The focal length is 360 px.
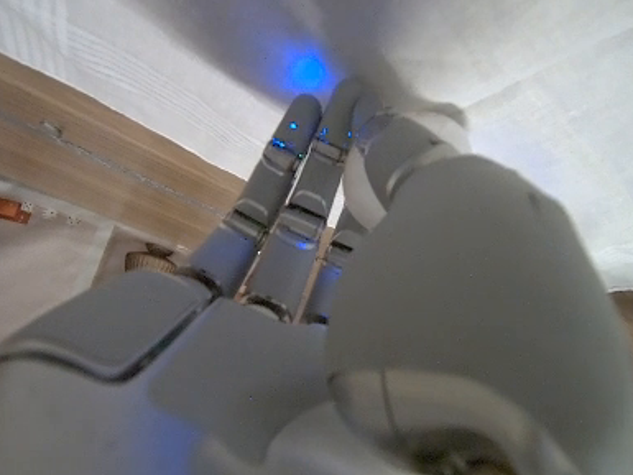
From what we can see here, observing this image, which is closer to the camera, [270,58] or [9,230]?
[270,58]

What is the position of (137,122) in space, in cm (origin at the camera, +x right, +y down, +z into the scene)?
(-11.8, -7.0, 25.0)

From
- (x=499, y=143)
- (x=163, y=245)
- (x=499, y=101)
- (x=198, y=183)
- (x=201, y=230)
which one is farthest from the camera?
(x=163, y=245)

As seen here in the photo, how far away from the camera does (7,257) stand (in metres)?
0.503

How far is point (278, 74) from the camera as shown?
16.7 centimetres

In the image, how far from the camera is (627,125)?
0.133 meters

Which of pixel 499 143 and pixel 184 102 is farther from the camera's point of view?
pixel 184 102

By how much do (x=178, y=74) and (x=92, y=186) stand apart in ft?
0.968

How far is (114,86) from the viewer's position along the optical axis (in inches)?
8.54

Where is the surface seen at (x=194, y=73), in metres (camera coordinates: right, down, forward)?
(-0.059, -0.075, 0.184)

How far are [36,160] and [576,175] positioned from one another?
0.465m

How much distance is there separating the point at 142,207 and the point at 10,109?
0.173 meters

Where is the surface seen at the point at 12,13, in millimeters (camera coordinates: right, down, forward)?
(-144, -98, 184)

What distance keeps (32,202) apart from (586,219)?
2.062ft

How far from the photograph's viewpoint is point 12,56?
0.722ft

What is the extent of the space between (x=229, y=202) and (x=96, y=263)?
0.319m

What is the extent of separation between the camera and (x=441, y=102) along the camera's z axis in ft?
0.498

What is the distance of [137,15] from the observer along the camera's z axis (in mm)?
160

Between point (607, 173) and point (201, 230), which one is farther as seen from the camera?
point (201, 230)

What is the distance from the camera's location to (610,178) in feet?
0.530

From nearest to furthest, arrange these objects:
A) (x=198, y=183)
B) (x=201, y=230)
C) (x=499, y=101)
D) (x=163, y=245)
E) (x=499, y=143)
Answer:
(x=499, y=101)
(x=499, y=143)
(x=198, y=183)
(x=201, y=230)
(x=163, y=245)

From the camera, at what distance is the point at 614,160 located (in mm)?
150

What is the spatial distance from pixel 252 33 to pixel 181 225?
0.357 m
